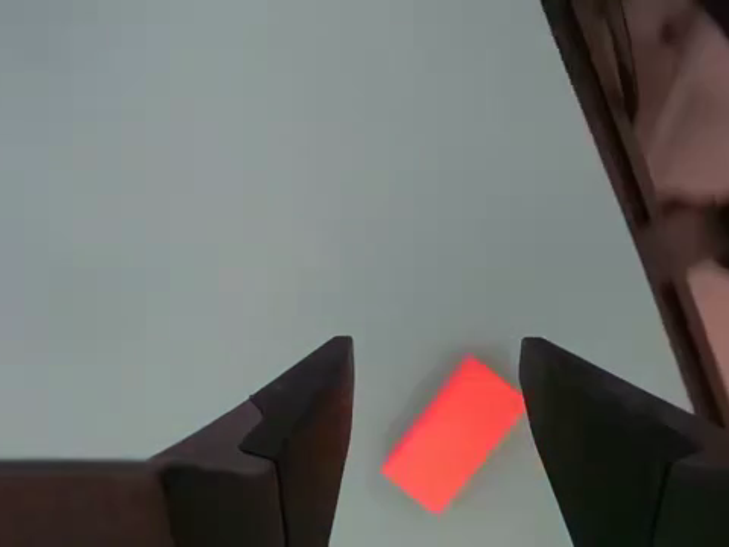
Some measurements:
Query: Camera-to-surface at (426, 213) range?
[a] 17.4 in
[b] 9.2 in
Result: b
Query: What is the Euclidean distance between the surface at (58, 436) and the surface at (41, 412) (inches)?
Result: 0.6 in
Query: what is distance between the surface at (306, 252) and the surface at (35, 338)
[a] 12.5 in
[b] 5.6 in
[c] 8.3 in
[d] 3.7 in
Result: b
Query: From this vantage point, how far off is the surface at (58, 436)?
[a] 28.1 in
[b] 9.7 in
[c] 16.5 in
[d] 5.7 in
Result: b
Query: Measure the straight-line distance from the surface at (66, 227) to the surface at (426, 213).
[a] 7.0 in
[b] 10.5 in
Result: a
